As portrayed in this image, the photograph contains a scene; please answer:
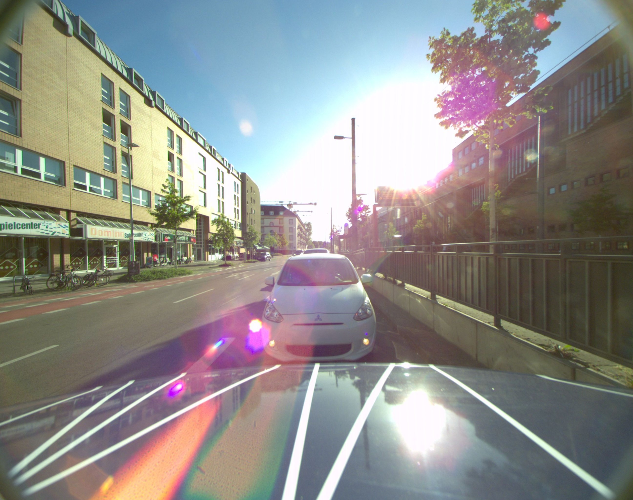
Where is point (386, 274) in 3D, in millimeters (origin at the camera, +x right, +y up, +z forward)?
(2020, -645, 6543)

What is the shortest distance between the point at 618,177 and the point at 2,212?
1874 inches

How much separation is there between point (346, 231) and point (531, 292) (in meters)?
19.2

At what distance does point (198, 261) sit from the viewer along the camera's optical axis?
34.6m

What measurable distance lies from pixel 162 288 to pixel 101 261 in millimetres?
12621

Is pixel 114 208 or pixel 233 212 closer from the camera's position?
pixel 114 208

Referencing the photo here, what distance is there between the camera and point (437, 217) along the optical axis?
48.3 metres

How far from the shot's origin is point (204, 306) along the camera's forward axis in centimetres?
726

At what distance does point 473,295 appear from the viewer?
283 centimetres

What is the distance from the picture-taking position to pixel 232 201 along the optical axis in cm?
4488

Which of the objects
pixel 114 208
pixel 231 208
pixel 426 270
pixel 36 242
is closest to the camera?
pixel 426 270

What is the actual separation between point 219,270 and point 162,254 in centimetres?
872

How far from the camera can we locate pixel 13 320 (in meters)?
6.25

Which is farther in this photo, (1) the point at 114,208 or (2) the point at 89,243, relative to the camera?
(1) the point at 114,208

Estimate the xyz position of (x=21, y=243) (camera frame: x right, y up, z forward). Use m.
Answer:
(-18.37, 0.54, 13.78)

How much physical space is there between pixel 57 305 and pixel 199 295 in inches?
189

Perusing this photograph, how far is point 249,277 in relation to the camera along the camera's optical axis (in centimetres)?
1474

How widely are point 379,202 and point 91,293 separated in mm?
14050

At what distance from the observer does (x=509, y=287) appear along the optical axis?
2315mm

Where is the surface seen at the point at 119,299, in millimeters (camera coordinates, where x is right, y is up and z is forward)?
(-7982, -1881, 8958)

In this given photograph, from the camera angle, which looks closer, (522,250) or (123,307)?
(123,307)

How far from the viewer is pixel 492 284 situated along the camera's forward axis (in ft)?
8.40

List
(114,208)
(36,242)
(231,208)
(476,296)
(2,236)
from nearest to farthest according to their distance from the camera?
(476,296) → (2,236) → (36,242) → (114,208) → (231,208)
